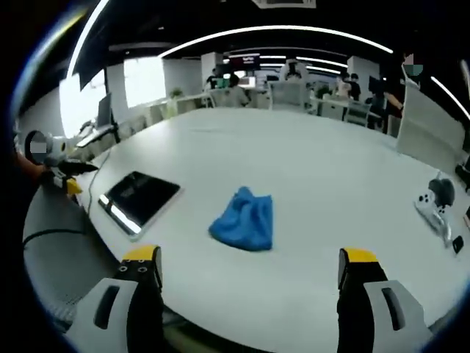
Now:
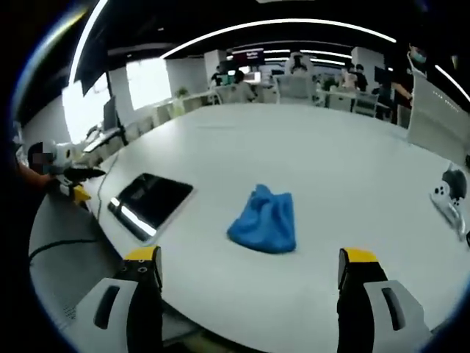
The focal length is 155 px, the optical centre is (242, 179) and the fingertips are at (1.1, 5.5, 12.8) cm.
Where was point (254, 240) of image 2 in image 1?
[234, 238]
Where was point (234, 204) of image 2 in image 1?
[217, 204]
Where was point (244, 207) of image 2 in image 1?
[226, 207]
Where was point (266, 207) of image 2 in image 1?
[245, 208]
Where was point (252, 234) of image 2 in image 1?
[232, 233]
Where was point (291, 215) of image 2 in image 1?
[270, 215]
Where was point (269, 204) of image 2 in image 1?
[248, 205]
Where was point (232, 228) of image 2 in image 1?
[213, 226]
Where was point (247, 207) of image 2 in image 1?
[229, 207]
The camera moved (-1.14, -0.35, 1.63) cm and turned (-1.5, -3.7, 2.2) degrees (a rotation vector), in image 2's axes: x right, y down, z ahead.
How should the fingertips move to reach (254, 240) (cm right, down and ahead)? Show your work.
Same point in image 1: (234, 238)
Lens distortion: small
Without the rotation = (234, 238) rotated by (1.5, 3.7, -2.2) degrees = (246, 233)
Shift in x = 246 - 254 = -8 px, too small to triangulate
Estimated depth ~ 19.0 cm
Right of the camera ~ 1.5 cm
Down from the camera ~ 7.9 cm
From the fingertips = (right, down, depth) - fingertips = (1.5, 7.9, 19.0) - (1.1, 5.5, 12.8) = (0.4, 2.4, 6.2) cm
Is that point where the fingertips would close? no
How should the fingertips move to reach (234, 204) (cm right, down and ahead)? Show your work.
Same point in image 1: (217, 204)
Lens distortion: small
Without the rotation = (217, 204) rotated by (1.5, 3.7, -2.2) degrees = (228, 200)
Shift in x = 228 - 234 = -6 px, too small to triangulate
Estimated depth ~ 26.9 cm
Right of the camera = (x - centre x) * depth / focal length = (234 - 242) * 26.9 / 155 = -1.4 cm
Down from the camera = (y - centre y) * depth / focal length = (204 - 179) * 26.9 / 155 = 4.3 cm
From the fingertips = (right, down, depth) - fingertips = (-1.4, 4.3, 26.9) - (1.1, 5.5, 12.8) = (-2.5, -1.2, 14.1) cm
Is that point where the fingertips would close? no
